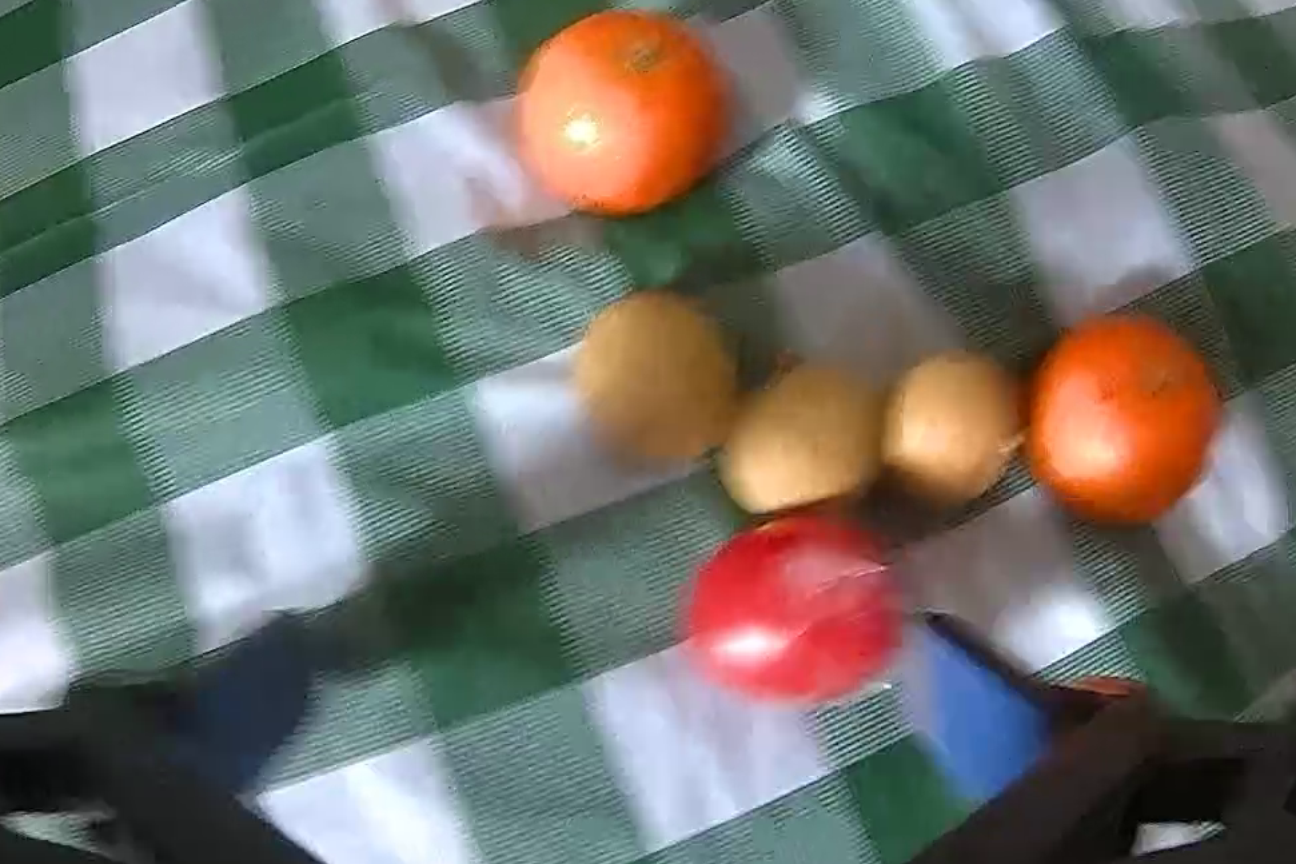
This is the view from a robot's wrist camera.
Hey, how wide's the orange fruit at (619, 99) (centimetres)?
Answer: 3.8
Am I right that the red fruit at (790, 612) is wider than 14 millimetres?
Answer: yep
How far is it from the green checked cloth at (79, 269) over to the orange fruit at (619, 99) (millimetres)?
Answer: 113
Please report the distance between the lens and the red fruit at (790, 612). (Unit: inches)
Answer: 5.7
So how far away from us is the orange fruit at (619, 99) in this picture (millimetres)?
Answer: 168
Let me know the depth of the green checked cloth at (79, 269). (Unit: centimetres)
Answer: 18.0
